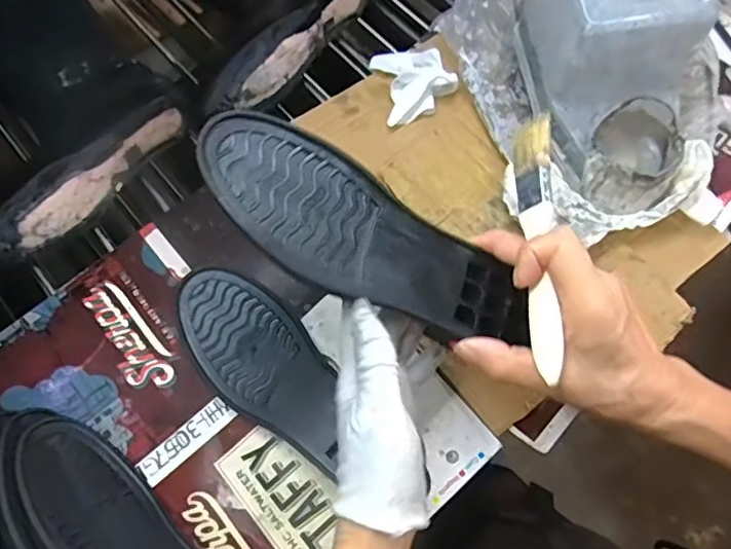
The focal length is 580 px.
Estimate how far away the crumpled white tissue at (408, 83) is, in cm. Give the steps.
Edge pixels: (390, 96), (457, 75)
Actual span across the line of sight ≈ 6.5 cm
Span in the image = √((457 − 390)² + (96 − 75)²) = 70 px
Depth = focal length × actual span ÷ span in the image = 580 × 6.5 ÷ 70 = 53.9 cm
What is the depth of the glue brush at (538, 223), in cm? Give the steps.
Edge pixels: (530, 120), (549, 386)
Actual span across the line of sight ≈ 15.5 cm
Span in the image = √((549 − 530)² + (386 − 120)²) = 267 px
Depth = focal length × actual span ÷ span in the image = 580 × 15.5 ÷ 267 = 33.7 cm
